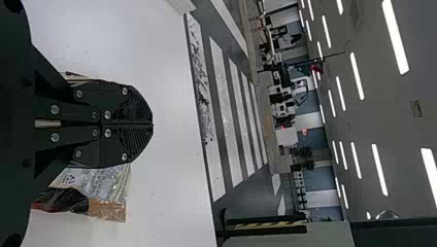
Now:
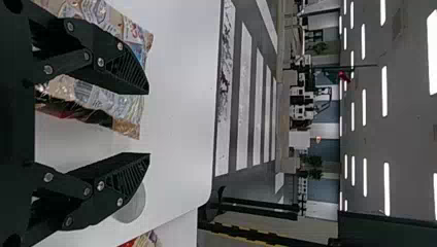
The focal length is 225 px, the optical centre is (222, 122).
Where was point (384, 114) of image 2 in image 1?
[362, 98]
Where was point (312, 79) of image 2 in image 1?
[287, 75]
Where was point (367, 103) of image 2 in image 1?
[342, 88]
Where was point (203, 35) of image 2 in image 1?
[175, 98]
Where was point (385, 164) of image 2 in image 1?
[373, 145]
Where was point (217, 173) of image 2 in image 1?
[215, 197]
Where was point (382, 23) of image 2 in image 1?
[341, 12]
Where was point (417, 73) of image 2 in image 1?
[384, 55]
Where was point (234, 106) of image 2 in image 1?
[218, 122]
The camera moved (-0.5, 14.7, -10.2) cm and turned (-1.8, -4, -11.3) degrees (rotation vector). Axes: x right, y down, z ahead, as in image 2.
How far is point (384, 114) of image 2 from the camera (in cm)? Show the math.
Same point in image 1: (362, 98)
Lens distortion: small
Corrected for the turn = (362, 98) rotated by (1.8, 4, 11.3) degrees = (388, 120)
Disparity in y = 120 - 114 = 6 px, too small to triangulate
Depth by eye ≈ 547.7 cm
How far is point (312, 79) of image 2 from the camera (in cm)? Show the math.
Same point in image 1: (287, 75)
Lens distortion: small
Corrected for the turn = (287, 75) rotated by (1.8, 4, 11.3) degrees = (314, 82)
Disparity in y = 82 - 79 = 3 px, too small to triangulate
Depth by eye ≈ 956.9 cm
